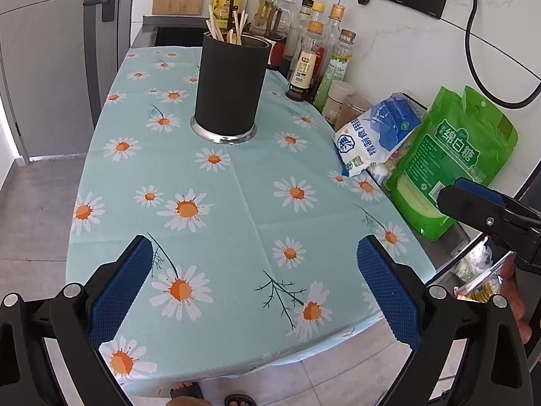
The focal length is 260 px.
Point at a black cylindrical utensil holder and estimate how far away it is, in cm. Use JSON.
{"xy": [231, 76], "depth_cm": 35.8}
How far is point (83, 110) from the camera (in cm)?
127.6
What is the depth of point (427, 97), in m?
0.369
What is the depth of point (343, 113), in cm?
49.5
